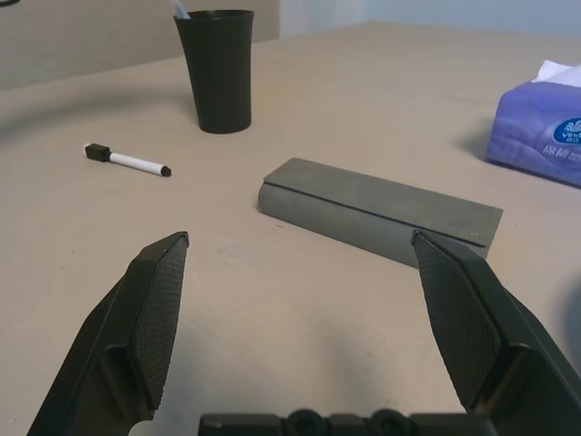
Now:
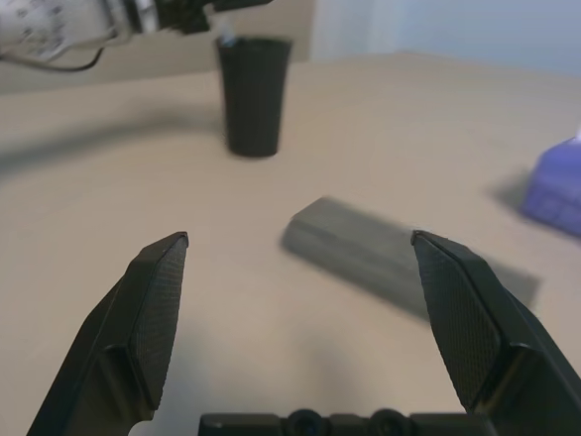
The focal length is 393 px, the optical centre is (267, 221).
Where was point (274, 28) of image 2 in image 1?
[237, 8]
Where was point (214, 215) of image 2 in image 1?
[189, 188]
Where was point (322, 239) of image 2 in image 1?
[294, 196]
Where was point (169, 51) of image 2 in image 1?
[132, 40]
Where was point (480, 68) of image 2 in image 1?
[444, 31]
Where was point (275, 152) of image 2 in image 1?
[246, 126]
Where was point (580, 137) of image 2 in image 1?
[539, 78]
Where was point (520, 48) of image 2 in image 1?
[481, 7]
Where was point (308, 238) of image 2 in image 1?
[280, 197]
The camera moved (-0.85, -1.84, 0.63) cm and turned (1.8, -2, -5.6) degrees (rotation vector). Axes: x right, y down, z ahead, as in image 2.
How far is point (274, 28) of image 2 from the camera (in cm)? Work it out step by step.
In image 1: (237, 8)
Lens distortion: small
Without the rotation = (237, 8) rotated by (-1.8, 2, 5.6) degrees = (271, 23)
Shift in y = 23 - 28 = -5 px, too small to triangulate
Depth ≈ 127.9 cm
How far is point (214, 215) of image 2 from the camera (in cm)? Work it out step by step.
In image 1: (189, 188)
Lens distortion: small
Without the rotation = (189, 188) rotated by (-1.8, 2, 5.6) degrees = (206, 194)
Shift in y = 194 - 215 = -21 px
Pixels from centre = 194 - 221 = -27 px
Depth = (focal length · move down - pixels from centre · move ahead) / shift = (393 · (-1.84) - (-27) · 0.63) / (-21) = (-723.12 - (-17.01)) / (-21) = -706.11 / (-21) = 33.6 cm
